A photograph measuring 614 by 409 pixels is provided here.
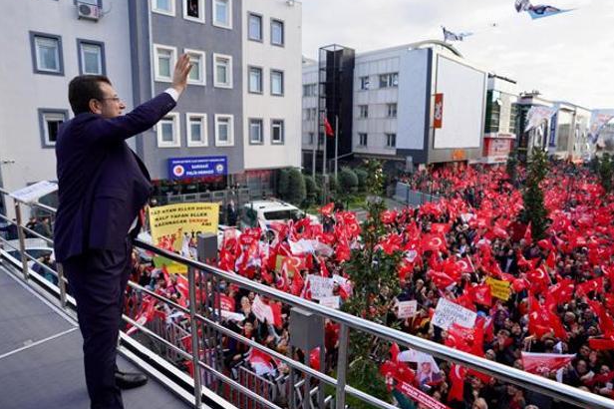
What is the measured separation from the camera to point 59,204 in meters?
2.22

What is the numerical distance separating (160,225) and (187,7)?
14.9m

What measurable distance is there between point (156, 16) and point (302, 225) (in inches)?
485

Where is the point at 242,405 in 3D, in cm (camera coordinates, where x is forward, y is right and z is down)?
(468, -69, 220)

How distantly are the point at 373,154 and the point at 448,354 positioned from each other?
3539cm

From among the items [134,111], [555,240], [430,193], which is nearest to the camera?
[134,111]

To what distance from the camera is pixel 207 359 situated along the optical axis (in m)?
3.03

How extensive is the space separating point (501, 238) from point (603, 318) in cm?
637

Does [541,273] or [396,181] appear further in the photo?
[396,181]

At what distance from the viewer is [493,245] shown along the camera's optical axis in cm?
1150

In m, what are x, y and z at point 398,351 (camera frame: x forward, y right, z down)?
(5.14, 1.13, 1.82)

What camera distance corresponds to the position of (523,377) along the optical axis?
130 centimetres

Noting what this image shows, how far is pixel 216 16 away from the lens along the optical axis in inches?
781

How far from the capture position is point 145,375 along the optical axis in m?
2.85

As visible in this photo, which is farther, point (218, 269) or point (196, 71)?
point (196, 71)

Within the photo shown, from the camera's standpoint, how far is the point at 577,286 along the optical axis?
26.2 feet

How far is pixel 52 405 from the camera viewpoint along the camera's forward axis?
8.63ft

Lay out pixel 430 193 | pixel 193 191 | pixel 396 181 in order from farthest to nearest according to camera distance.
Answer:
pixel 396 181, pixel 430 193, pixel 193 191

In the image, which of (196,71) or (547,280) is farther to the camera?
(196,71)

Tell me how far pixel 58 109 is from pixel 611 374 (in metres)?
18.7

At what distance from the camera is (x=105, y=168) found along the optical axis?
83.7 inches

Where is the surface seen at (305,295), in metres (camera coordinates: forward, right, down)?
(7.00, -0.01, 1.51)

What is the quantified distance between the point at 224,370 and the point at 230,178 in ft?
55.7
